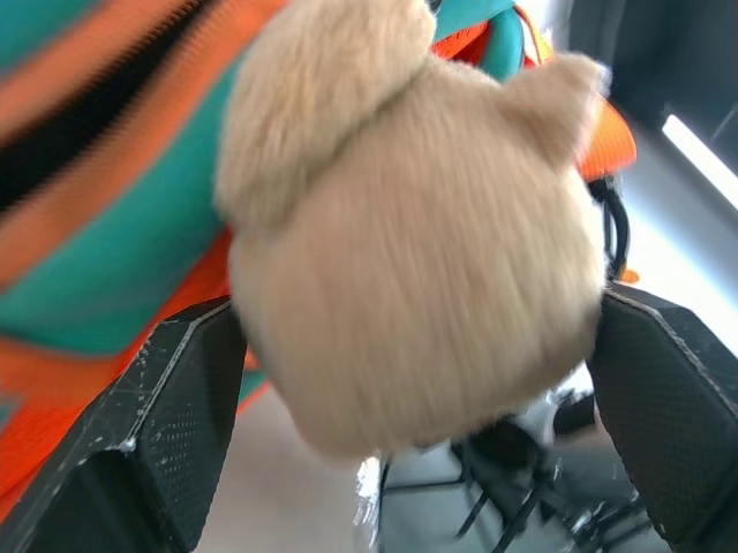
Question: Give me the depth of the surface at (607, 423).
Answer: approximately 87 millimeters

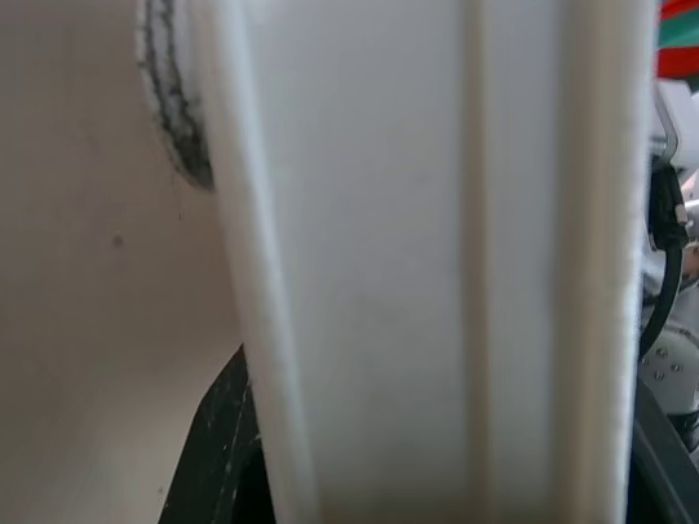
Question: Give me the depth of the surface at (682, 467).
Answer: approximately 61 millimeters

